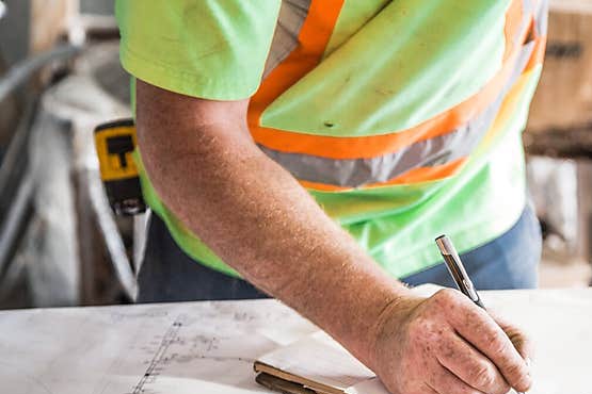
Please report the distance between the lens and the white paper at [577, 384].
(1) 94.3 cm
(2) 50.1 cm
(1)
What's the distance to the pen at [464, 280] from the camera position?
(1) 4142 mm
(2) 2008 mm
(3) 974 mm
(3)
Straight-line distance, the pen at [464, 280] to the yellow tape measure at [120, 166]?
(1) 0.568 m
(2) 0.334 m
(2)
